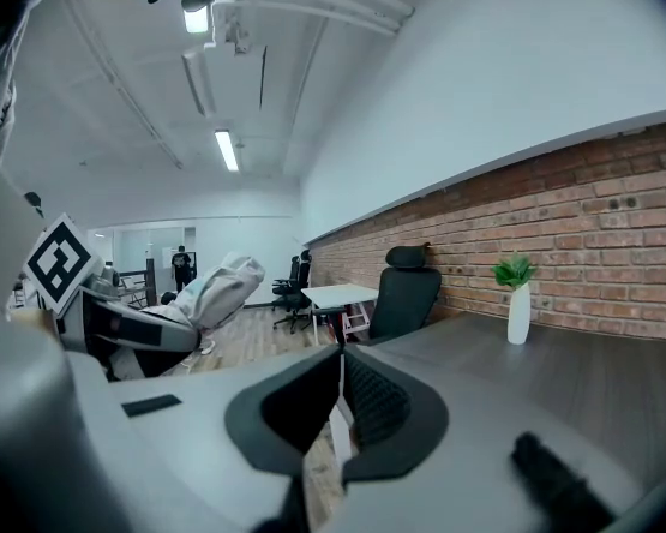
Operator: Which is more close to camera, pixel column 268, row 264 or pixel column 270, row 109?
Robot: Pixel column 270, row 109
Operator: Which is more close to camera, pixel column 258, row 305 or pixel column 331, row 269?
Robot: Pixel column 331, row 269
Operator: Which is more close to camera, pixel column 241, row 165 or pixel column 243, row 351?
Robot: Pixel column 243, row 351
